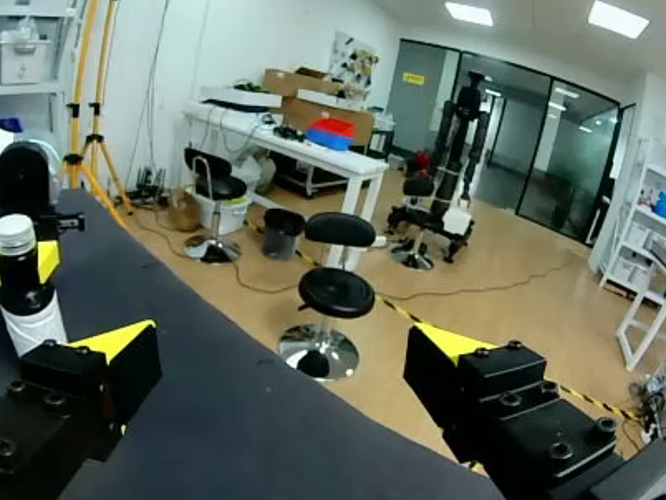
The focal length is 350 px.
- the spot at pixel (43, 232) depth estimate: 0.27 m.
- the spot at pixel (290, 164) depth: 3.41 m.
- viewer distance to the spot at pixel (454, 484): 0.33 m.
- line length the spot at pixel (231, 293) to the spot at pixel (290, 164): 1.94 m.
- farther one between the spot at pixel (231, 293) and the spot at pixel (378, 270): The spot at pixel (378, 270).
